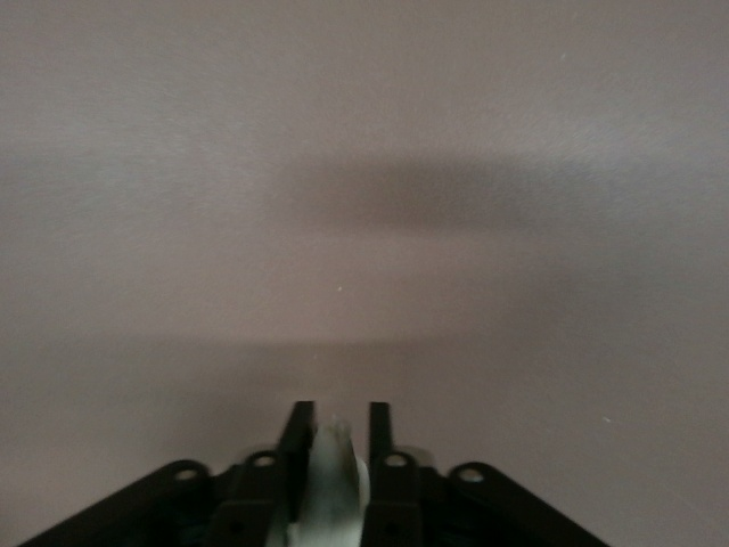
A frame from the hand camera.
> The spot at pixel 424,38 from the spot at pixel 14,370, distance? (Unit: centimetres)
24.6cm.
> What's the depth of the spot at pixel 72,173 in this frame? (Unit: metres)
0.192m.
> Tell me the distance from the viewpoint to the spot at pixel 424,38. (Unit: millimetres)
190mm.
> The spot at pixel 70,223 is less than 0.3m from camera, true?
Yes.
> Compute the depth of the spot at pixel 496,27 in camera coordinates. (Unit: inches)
7.5in.
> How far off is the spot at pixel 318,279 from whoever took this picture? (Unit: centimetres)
21.1cm.
